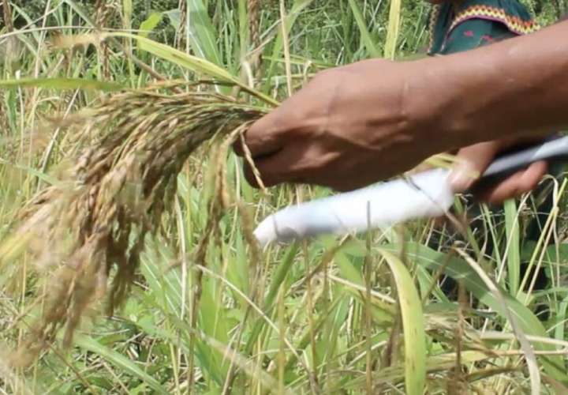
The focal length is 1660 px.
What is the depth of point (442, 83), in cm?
89.1
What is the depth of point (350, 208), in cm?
95.8
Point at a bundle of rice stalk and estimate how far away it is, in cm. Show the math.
Pixel: (113, 197)
Edges: (19, 359), (187, 93)
Size in the image = sqrt((187 - 19)**2 + (359 - 93)**2) = 315 px
Actual size ~ 18.0 cm
Depth = focal length * actual size / size in the image = 1660 * 18.0 / 315 = 94.9 cm
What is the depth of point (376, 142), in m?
0.904
